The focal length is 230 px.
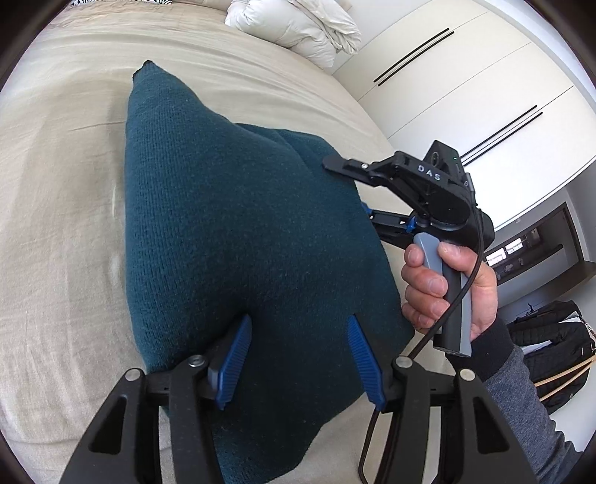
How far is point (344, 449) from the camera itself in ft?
0.461

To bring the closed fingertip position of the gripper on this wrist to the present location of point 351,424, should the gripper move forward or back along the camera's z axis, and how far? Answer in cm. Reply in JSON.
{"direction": "forward", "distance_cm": 2.8}

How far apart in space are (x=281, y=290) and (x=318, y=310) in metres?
0.035

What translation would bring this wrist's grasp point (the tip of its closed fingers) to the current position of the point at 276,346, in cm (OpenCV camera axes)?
(-1.3, 1.9, 0.2)

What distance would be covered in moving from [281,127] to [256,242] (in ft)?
0.845

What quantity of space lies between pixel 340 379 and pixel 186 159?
181 mm

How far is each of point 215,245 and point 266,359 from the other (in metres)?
0.072

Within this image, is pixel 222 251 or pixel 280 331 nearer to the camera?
pixel 222 251

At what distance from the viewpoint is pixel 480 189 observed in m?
1.199

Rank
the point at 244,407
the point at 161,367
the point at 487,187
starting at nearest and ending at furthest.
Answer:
1. the point at 161,367
2. the point at 244,407
3. the point at 487,187

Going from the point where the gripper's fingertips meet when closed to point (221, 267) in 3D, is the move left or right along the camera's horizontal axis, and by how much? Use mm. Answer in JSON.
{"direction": "left", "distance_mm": 37}

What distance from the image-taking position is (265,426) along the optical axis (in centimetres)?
10.7

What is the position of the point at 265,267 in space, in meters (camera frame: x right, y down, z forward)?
(-0.018, 0.006, 0.131)

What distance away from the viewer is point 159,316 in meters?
0.086

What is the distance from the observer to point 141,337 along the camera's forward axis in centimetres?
8.2

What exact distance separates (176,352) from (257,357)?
5.1cm

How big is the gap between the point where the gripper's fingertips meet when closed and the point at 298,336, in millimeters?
21

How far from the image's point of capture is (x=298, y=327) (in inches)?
5.70

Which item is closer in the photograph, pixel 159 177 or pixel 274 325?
pixel 159 177

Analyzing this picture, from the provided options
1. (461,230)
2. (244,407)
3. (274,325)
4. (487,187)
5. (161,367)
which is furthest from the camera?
(487,187)

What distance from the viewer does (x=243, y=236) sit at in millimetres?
122

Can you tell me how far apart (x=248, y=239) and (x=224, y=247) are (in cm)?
1.6

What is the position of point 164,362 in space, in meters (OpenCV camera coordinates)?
(-0.059, 0.046, 0.081)

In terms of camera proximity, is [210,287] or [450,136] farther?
[450,136]

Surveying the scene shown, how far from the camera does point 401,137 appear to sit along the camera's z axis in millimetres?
1557

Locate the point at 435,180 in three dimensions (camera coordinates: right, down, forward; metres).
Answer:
(0.108, -0.061, 0.150)

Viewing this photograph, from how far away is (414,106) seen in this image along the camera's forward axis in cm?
140.1
